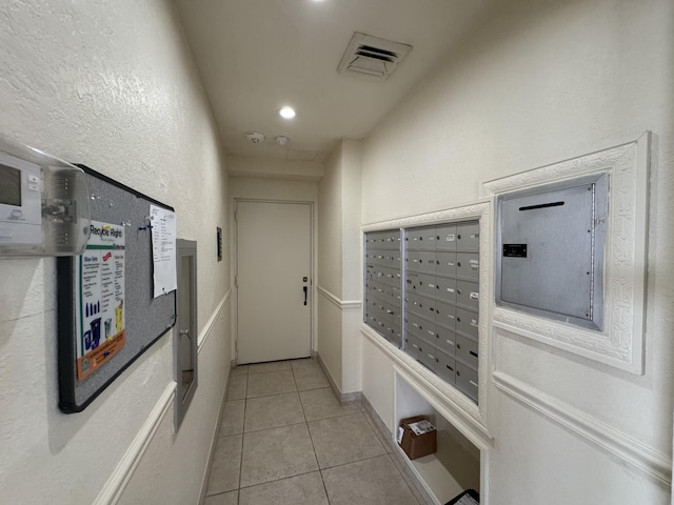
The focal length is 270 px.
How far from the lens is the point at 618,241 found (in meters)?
0.74

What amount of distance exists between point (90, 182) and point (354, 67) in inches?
57.1

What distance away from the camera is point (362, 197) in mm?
2498

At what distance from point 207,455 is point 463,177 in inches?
87.5

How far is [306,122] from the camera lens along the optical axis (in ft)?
7.16

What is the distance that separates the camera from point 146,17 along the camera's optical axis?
2.73 feet

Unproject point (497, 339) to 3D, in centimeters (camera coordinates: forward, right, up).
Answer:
(112, 66, -36)

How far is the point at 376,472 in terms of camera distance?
1781 mm

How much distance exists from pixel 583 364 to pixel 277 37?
70.5 inches

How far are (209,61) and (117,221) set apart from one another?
50.2 inches

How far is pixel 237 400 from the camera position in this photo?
8.57 feet

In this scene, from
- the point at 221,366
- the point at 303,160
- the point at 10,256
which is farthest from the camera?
the point at 303,160

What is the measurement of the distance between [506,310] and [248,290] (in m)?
2.94

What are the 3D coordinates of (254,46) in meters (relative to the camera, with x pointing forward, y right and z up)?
(1.37, -0.42, 1.04)

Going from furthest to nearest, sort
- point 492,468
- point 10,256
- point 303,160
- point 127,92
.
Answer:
point 303,160 → point 492,468 → point 127,92 → point 10,256

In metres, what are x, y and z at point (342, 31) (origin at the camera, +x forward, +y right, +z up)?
(1.26, 0.03, 1.03)

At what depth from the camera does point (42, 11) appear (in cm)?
43

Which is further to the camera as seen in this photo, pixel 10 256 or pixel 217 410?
pixel 217 410

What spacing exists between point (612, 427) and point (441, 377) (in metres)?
0.76

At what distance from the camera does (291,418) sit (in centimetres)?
235

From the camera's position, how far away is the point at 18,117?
0.39 m

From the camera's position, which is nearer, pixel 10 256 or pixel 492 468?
pixel 10 256

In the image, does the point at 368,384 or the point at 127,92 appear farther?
the point at 368,384
